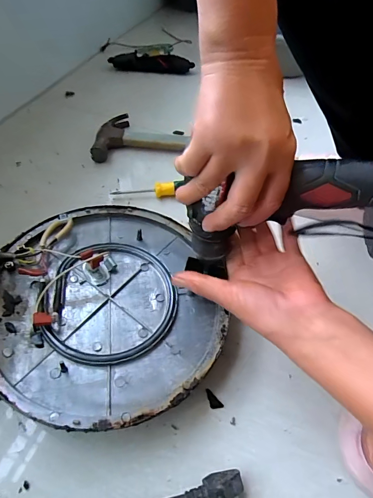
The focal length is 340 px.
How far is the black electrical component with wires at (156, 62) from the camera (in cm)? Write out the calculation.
Edges: (107, 59), (194, 65)
Physical size ≈ 20.7 cm
Apparent size = √((194 - 107)² + (65 - 59)²) = 87 px
Depth = focal length × physical size / apparent size = 340 × 20.7 / 87 = 80.9 cm
